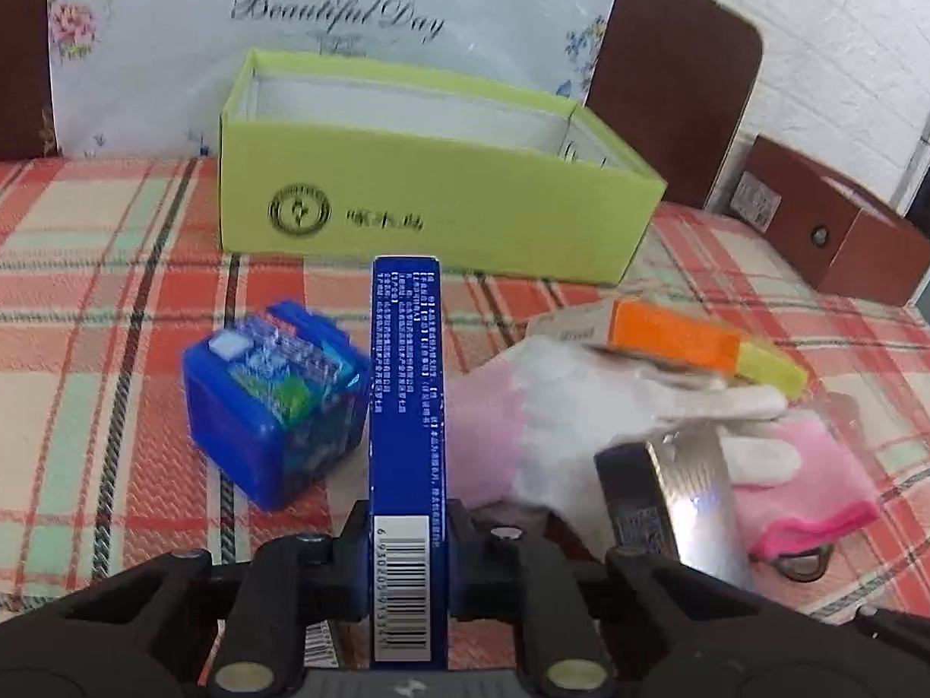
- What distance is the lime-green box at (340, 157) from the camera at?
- The lime-green box at (340, 157) sits about 0.286 m away.
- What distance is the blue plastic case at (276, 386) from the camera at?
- The blue plastic case at (276, 386) sits about 0.193 m away.
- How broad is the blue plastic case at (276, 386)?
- About 0.074 m.
